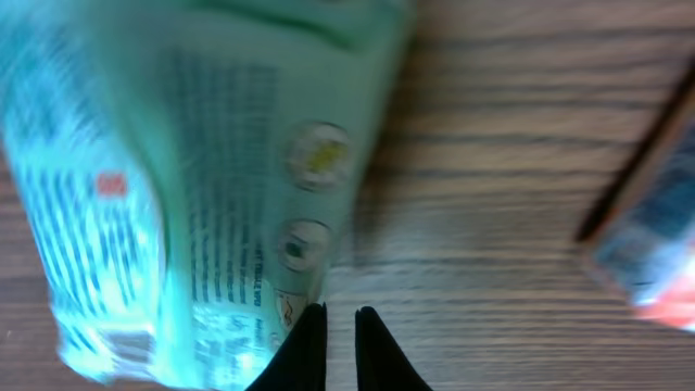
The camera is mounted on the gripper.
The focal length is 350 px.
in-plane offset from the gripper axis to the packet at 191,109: left: 4 centimetres, then up: 6 centimetres
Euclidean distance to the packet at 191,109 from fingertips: 7 centimetres
